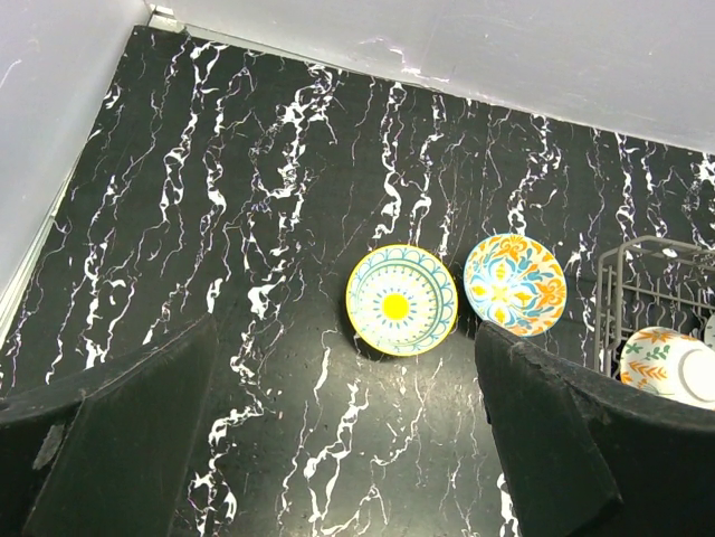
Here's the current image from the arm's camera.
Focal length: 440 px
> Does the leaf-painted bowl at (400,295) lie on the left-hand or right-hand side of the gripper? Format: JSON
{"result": "right"}
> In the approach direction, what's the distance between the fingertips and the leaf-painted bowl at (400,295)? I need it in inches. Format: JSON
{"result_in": 9.1}
